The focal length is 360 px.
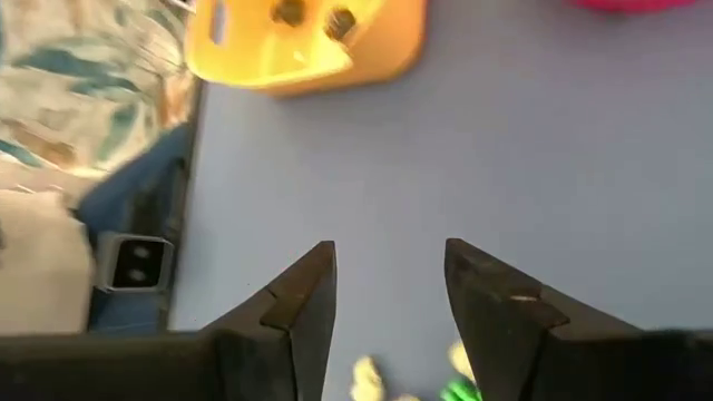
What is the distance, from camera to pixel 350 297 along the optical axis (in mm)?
216

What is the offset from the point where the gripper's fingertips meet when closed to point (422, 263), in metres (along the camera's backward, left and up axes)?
(-0.085, -0.027, -0.015)

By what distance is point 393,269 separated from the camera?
20.3cm

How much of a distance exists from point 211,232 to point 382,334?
0.175m

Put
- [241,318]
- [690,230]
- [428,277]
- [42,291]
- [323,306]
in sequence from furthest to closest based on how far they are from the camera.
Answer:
[42,291], [428,277], [690,230], [323,306], [241,318]

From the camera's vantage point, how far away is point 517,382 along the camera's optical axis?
6.7 cm

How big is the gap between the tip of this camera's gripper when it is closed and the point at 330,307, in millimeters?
24

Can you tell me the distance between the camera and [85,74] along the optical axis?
1.614 meters

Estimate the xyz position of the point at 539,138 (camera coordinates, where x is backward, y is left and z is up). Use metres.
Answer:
(-0.171, -0.089, 0.030)

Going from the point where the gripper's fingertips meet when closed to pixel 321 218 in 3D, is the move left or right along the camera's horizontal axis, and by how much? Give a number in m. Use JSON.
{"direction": "left", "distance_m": 0.031}

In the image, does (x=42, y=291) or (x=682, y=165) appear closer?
(x=682, y=165)

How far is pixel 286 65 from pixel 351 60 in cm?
10.2

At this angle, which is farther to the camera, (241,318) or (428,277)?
(428,277)

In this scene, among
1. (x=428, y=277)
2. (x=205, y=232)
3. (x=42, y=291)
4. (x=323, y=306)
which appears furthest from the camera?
(x=42, y=291)

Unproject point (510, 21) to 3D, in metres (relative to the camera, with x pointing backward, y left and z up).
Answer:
(-0.187, -0.082, 0.093)

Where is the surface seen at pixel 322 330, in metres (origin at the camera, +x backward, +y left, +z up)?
(-0.085, 0.007, -0.030)

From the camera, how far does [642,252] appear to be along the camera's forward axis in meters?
0.143

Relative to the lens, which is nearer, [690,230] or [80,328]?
[690,230]

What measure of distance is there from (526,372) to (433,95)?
0.169 m

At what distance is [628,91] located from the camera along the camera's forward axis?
15.4cm

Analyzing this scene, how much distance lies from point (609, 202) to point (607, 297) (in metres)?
0.040

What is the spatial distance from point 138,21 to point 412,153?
6.669ft

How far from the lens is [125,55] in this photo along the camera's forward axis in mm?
1700

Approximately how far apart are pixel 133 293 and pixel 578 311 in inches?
12.46

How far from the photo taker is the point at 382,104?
0.735 ft

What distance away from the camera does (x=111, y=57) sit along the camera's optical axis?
1665 millimetres

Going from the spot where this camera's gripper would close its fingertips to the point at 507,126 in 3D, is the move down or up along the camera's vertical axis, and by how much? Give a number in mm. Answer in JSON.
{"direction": "up", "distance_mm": 56}
